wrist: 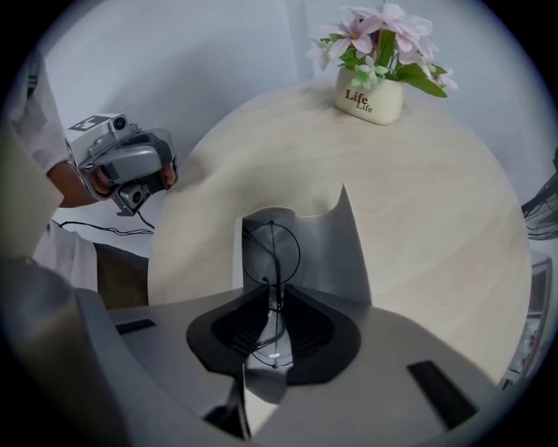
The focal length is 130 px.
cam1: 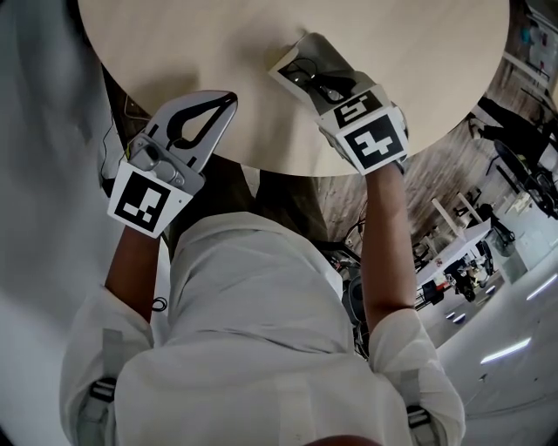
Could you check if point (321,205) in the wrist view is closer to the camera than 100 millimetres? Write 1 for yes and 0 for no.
0
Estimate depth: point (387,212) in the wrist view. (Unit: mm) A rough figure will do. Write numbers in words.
One hundred seventy millimetres
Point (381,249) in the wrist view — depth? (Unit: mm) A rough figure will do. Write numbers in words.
One hundred fifty-three millimetres
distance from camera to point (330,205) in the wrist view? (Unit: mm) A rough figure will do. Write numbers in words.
One hundred ninety-seven millimetres
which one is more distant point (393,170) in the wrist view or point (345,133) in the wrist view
Point (345,133) in the wrist view
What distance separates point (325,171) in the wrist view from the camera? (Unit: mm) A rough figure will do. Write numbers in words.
Two hundred twenty-seven millimetres
